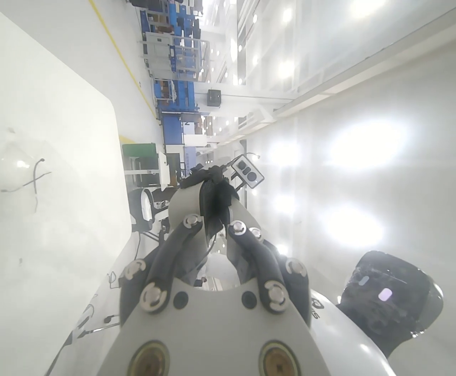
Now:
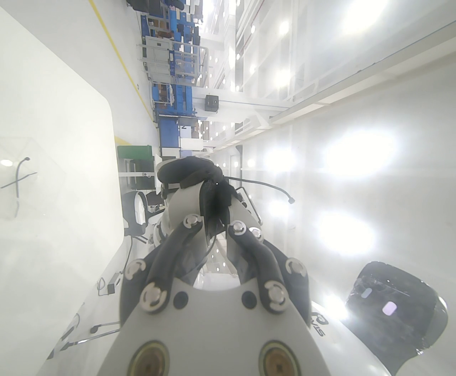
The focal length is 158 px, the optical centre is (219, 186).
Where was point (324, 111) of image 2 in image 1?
[329, 102]
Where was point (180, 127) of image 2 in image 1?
[183, 124]
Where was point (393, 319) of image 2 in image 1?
[387, 304]
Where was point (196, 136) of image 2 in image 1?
[200, 132]
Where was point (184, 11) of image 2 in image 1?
[184, 4]
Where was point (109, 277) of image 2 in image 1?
[120, 271]
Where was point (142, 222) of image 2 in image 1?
[149, 218]
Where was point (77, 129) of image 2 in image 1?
[84, 130]
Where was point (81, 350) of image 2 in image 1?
[98, 337]
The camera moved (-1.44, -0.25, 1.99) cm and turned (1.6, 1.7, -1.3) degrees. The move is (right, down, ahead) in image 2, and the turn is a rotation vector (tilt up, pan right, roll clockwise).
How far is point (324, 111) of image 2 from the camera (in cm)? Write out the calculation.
Match in image 1: (329, 102)
Lens distortion: small
Without the rotation = (329, 102) rotated by (-1.6, -1.7, 1.3) degrees = (322, 112)
Shift in x = 322 - 324 = -2 px, too small to triangulate
Depth by eye ≈ 361.7 cm
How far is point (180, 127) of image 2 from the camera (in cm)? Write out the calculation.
Match in image 1: (183, 124)
Lens distortion: small
Without the rotation = (183, 124) rotated by (-1.6, -1.7, 1.3) degrees = (180, 128)
Shift in y = 128 - 127 = 1 px, too small to triangulate
Depth by eye ≈ 567.2 cm
